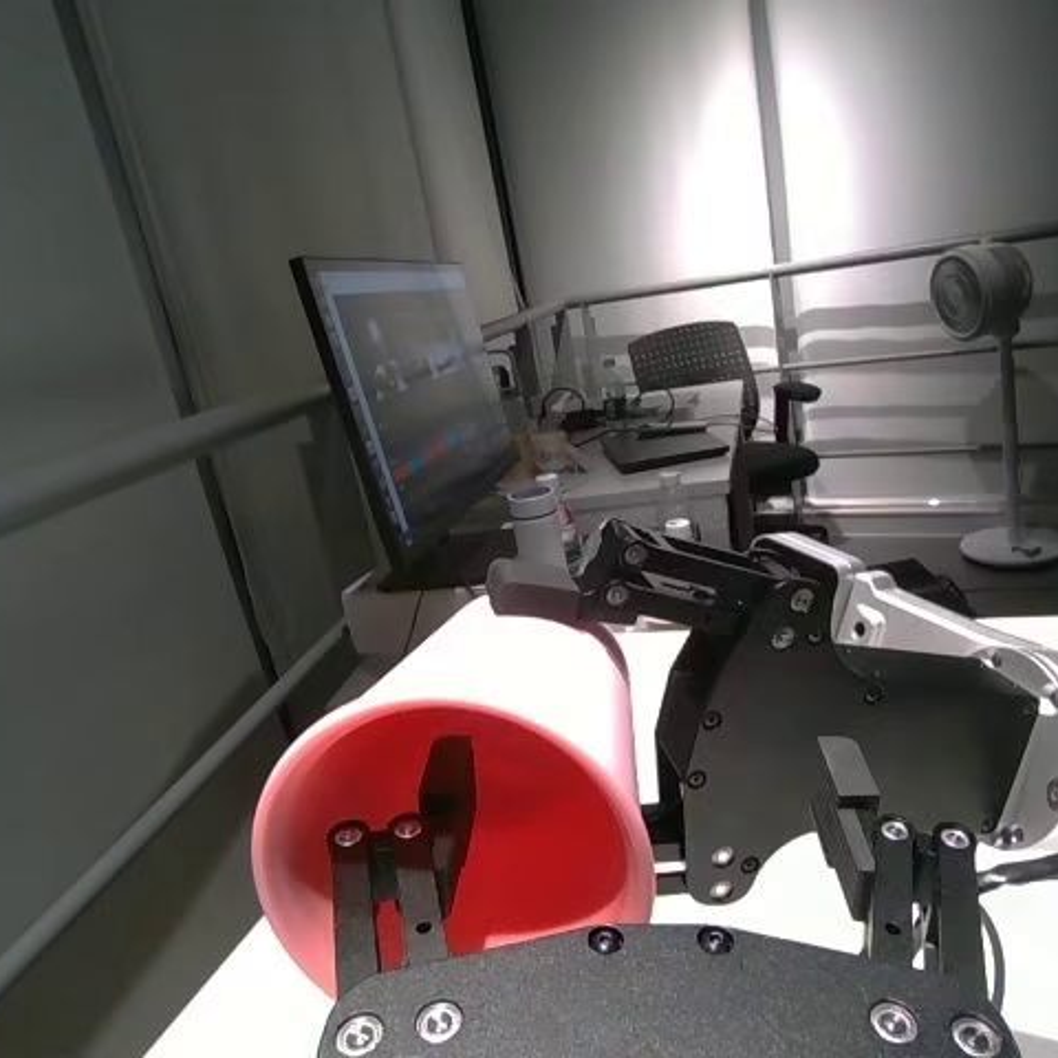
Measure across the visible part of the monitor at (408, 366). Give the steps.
Physical size: about 36.7 cm
Edges: (373, 260), (458, 518)
Size in pixels = sqrt((458 - 373)^2 + (518 - 260)^2) = 272 px
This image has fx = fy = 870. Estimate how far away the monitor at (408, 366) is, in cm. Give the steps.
Distance from the camera = focal length * physical size / size in pixels = 870 * 36.7 / 272 = 117.4 cm
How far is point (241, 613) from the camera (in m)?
1.384
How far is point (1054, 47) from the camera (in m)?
2.837
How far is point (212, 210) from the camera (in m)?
1.426
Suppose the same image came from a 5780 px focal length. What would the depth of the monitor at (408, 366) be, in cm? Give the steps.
Distance from the camera = focal length * physical size / size in pixels = 5780 * 36.7 / 272 = 779.9 cm
